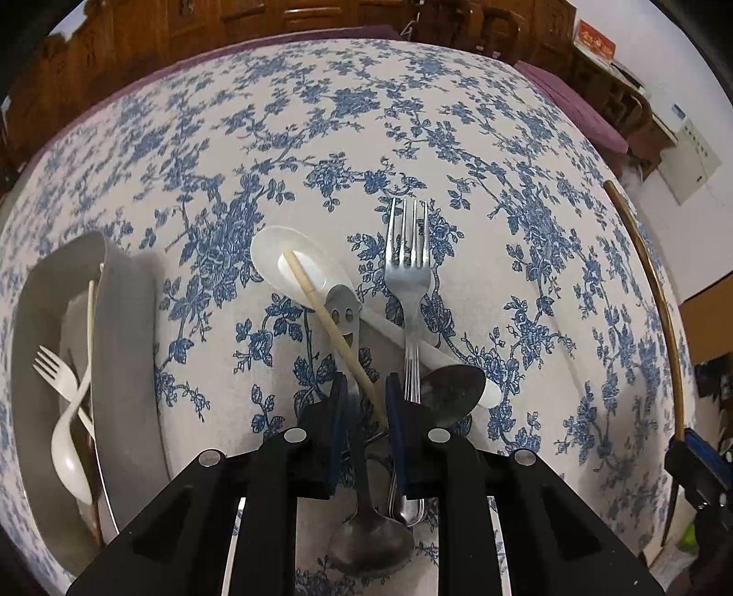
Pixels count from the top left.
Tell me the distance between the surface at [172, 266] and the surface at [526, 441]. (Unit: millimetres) From the surface at [172, 266] to the surface at [526, 441] it is 244 mm.
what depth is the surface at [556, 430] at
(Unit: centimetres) In this image, the depth of the surface at [556, 430] is roughly 13.5 cm.
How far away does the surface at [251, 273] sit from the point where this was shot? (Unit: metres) From where the picture was taken, the surface at [251, 273] is about 0.154 m away.
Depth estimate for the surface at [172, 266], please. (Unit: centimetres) Relative to the camera, the surface at [172, 266] sits at a depth of 15.1 cm.
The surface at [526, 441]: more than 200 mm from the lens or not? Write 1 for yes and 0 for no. 0
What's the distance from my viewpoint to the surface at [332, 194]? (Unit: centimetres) The surface at [332, 194] has a depth from the camera of 17.7 cm.
